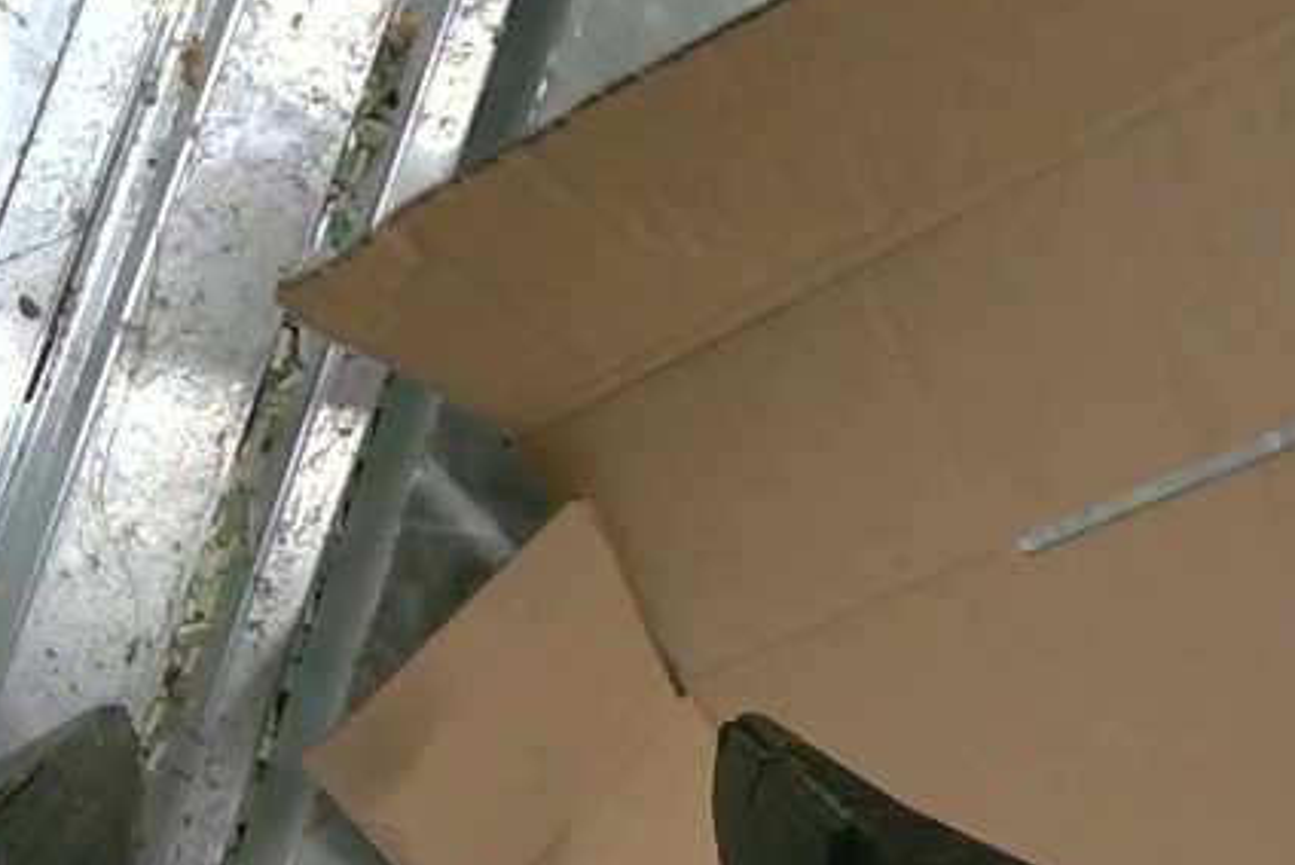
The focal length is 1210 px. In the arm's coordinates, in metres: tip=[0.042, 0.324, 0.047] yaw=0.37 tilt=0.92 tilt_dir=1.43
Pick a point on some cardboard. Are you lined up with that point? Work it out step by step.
Cardboard: pixel (1015, 239)
Where the gripper would land, going straight down: (309, 675)
Gap right in the picture ≈ 0.064 m
Gap up in the picture ≈ 0.061 m
Picture right, in the arm's axes = (cos(yaw), sin(yaw)) = (cos(0.37), sin(0.37)) = (0.932, 0.362)
Picture up, in the arm's axes = (-sin(yaw), cos(yaw)) = (-0.362, 0.932)
Move = gap right × picture right + gap up × picture up = 0.064 × (0.932, 0.362) + 0.061 × (-0.362, 0.932) = (0.038, 0.080) m
Goal = tip + move = (0.042, 0.324) + (0.038, 0.080) = (0.080, 0.404) m
Length of the move = √(0.038² + 0.080²) = 0.089 m
Lined up (within 0.02 m)? 0.089 ≥ 0.02, so no
